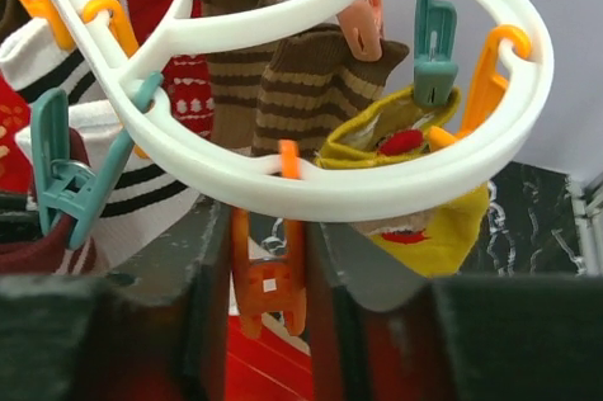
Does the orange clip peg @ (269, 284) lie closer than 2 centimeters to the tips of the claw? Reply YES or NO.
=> NO
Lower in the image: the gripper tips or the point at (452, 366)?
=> the point at (452, 366)
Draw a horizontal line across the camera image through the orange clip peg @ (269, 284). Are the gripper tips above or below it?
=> above
